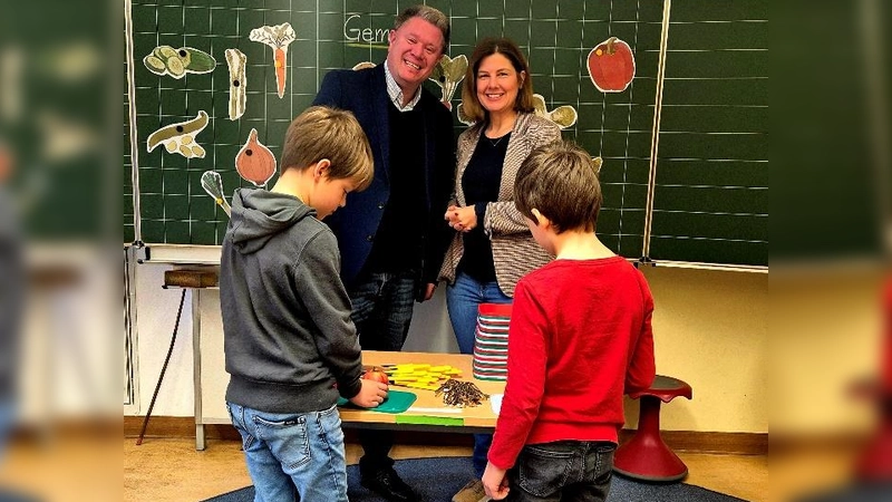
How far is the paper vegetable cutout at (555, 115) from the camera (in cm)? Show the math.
Opposite edges: (533, 105), (577, 120)
True size ≈ 18.6 cm
Apparent size = √((577 − 533)² + (120 − 105)²) = 46 px
Focal length ≈ 700 px
Depth = focal length × true size / apparent size = 700 × 18.6 / 46 = 283.0 cm
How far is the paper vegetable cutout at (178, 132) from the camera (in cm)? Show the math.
Opposite edges: (146, 149), (205, 149)
True size ≈ 23.3 cm
Apparent size = 205 − 146 = 59 px
Depth = focal length × true size / apparent size = 700 × 23.3 / 59 = 276.4 cm
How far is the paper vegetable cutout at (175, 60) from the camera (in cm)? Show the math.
Opposite edges: (142, 59), (216, 65)
True size ≈ 29.1 cm
Apparent size = √((216 − 142)² + (65 − 59)²) = 74 px
Depth = focal length × true size / apparent size = 700 × 29.1 / 74 = 275.3 cm
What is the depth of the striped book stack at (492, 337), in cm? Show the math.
Opposite edges: (494, 303), (489, 380)
True size ≈ 21.7 cm
Apparent size = √((494 − 489)² + (380 − 303)²) = 77 px
Depth = focal length × true size / apparent size = 700 × 21.7 / 77 = 197.3 cm
